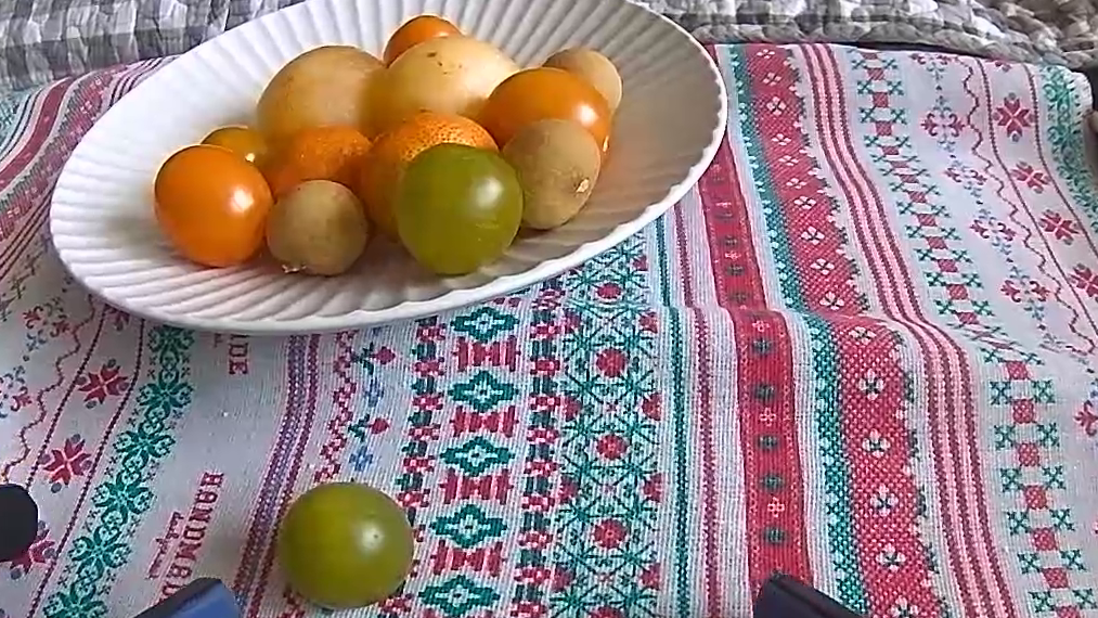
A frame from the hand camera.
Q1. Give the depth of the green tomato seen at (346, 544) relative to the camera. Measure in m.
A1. 0.156 m

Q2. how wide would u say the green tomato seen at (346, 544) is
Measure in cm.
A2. 2.9 cm

